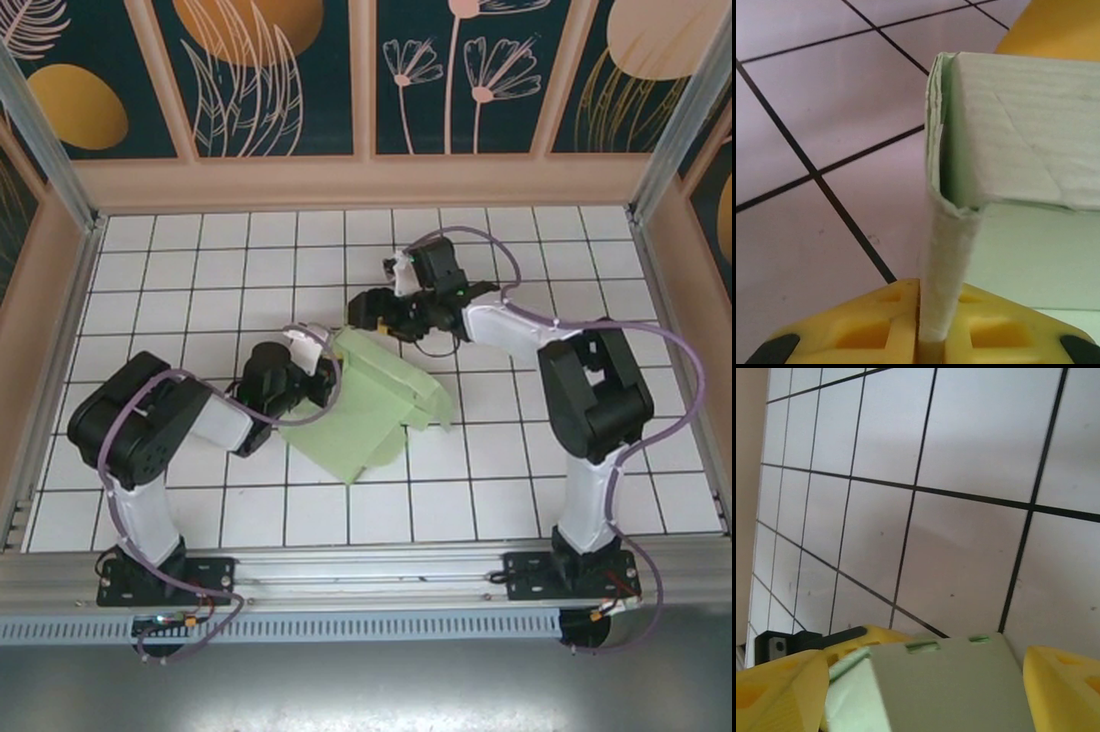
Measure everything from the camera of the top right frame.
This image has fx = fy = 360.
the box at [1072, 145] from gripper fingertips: 5.7 cm.
